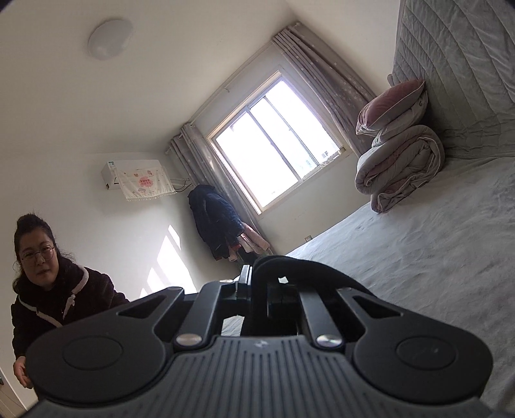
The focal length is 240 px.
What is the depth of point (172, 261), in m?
2.506
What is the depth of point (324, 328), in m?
0.061
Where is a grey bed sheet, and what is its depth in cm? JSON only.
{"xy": [438, 256], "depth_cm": 40.7}
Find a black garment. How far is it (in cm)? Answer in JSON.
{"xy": [219, 224], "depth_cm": 290.0}
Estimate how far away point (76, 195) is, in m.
1.892
